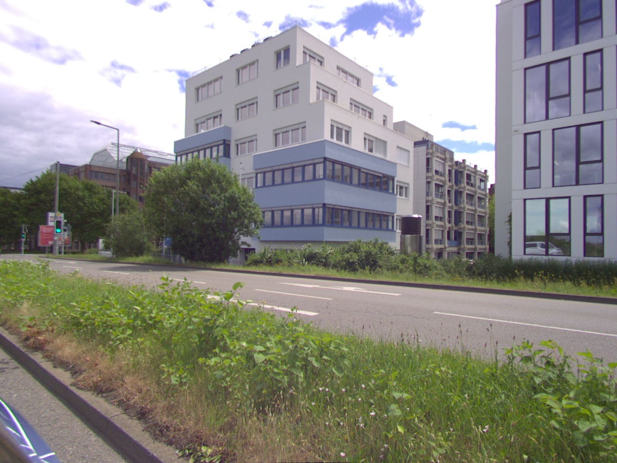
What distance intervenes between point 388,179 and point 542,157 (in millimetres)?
18950

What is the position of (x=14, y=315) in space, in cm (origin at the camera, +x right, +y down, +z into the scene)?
(-464, 130, 624)

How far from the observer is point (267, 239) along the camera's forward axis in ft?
115

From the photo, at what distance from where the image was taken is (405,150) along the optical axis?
4303 centimetres

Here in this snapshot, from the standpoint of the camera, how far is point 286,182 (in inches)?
1574

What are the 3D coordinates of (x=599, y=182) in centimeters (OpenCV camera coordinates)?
(1420, -233, 1831)

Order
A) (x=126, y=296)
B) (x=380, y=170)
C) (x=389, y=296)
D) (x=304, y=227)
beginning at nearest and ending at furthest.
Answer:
(x=126, y=296), (x=389, y=296), (x=304, y=227), (x=380, y=170)

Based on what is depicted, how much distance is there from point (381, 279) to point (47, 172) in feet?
252

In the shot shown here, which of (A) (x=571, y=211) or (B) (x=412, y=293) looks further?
(A) (x=571, y=211)

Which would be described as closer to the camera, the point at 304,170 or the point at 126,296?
the point at 126,296

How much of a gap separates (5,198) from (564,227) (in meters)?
83.7

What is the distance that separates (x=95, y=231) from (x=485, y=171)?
73.1m

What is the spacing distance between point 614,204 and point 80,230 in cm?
7388

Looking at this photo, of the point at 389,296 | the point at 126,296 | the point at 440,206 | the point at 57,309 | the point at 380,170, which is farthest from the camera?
the point at 440,206

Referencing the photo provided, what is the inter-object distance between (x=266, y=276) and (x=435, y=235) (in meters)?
47.7

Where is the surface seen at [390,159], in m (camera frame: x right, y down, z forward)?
(8.68, -7.32, 40.17)

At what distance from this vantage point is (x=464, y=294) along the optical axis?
996 centimetres

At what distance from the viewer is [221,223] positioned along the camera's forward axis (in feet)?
68.4

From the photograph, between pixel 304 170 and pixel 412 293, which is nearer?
pixel 412 293

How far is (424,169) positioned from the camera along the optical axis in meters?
57.5

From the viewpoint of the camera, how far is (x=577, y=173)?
19.1 metres

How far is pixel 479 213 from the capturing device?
75516 mm

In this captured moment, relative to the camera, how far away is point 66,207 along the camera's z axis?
66796 millimetres
